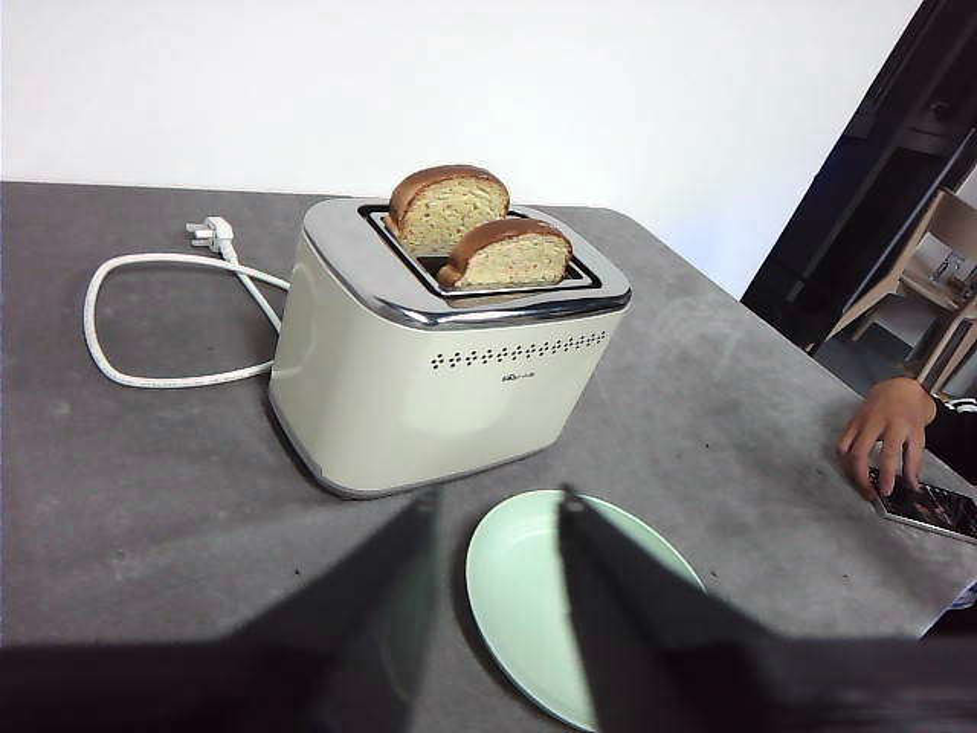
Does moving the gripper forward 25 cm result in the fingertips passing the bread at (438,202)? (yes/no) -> no
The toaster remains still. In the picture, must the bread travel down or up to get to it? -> down
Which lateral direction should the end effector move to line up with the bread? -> left
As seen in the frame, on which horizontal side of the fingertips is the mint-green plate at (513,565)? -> right
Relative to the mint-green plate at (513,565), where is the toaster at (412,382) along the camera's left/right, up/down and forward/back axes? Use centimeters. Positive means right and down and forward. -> [-7, -14, -6]
